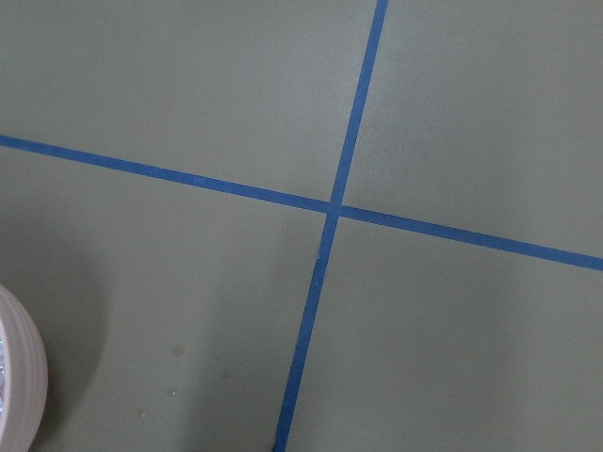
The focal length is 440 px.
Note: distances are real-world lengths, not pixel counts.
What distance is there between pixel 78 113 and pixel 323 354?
0.312 meters

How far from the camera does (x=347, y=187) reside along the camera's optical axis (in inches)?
14.60

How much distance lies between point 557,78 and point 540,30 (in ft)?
0.167

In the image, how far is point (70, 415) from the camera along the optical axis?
13.32 inches

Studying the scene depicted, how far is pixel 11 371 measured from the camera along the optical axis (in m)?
0.255

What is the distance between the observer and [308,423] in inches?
12.86

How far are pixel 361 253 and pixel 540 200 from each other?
154mm

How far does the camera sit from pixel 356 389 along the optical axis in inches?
13.01

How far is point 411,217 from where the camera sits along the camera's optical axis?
0.361m

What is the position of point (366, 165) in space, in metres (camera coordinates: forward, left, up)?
(0.375, -0.055, 0.051)

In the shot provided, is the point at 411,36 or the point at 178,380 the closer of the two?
the point at 178,380

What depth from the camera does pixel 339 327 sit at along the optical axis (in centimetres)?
34.3

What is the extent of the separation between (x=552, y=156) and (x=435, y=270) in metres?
0.141

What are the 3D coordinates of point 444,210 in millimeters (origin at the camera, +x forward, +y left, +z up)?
(361, -117, 12)

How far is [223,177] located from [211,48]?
0.434 feet

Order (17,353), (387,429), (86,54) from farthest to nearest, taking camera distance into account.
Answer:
(86,54) > (387,429) > (17,353)

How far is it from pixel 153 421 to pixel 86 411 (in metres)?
0.054

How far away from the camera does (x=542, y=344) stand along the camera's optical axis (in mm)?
330

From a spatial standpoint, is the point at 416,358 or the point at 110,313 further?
the point at 110,313

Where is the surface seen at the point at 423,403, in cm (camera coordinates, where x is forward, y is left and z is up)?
(32.5, -9.0, -13.4)

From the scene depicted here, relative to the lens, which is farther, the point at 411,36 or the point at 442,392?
the point at 411,36

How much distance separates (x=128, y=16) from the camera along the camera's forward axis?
430mm

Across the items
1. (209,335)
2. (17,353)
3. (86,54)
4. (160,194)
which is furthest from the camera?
(86,54)
